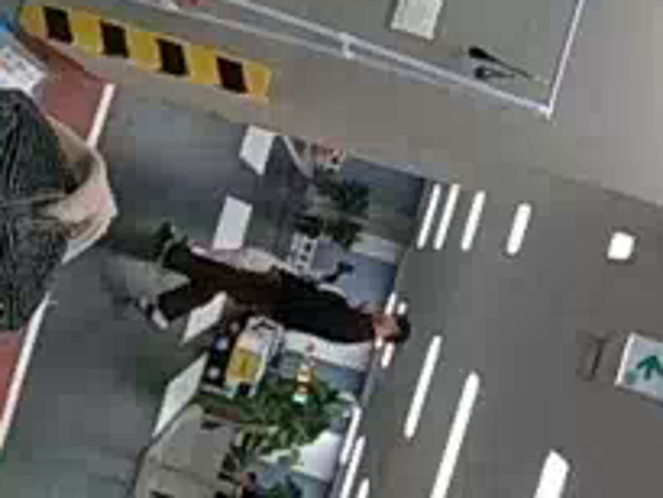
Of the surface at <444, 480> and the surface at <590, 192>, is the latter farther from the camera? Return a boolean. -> false
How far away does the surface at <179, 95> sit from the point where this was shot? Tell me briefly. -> About 2.50 m from the camera.
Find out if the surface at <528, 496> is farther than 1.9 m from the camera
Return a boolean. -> true
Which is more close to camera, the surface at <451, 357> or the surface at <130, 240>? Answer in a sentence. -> I'd say the surface at <130, 240>.
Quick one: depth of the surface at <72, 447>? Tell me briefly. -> Looks like 4.11 m.
